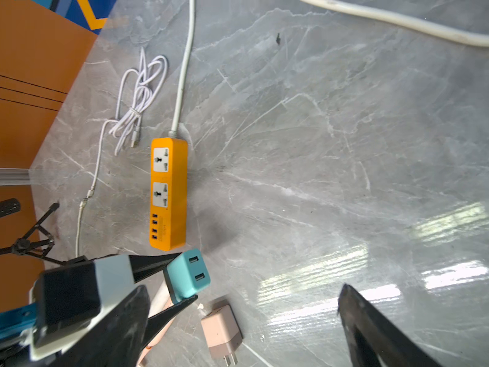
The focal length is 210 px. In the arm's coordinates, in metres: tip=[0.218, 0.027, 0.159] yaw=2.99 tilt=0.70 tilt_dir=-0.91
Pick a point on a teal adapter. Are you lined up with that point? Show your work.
Teal adapter: at (186, 273)
Going straight down, the gripper lands at: (317, 229)
Gap right in the image ≈ -0.119 m
Gap up in the image ≈ -0.046 m
Image right, in the arm's axes = (cos(yaw), sin(yaw)) = (cos(2.99), sin(2.99)) = (-0.989, 0.151)
Image up, in the arm's axes = (-sin(yaw), cos(yaw)) = (-0.151, -0.989)
Move = gap right * image right + gap up * image up = -0.119 * (-0.989, 0.151) + (-0.046) * (-0.151, -0.989) = (0.125, 0.028) m
Goal = tip + move = (0.218, 0.027) + (0.125, 0.028) = (0.343, 0.055) m
Distance to move = sqrt(0.125^2 + 0.028^2) = 0.128 m
Lined up (within 0.02 m)? 0.128 >= 0.02, so no
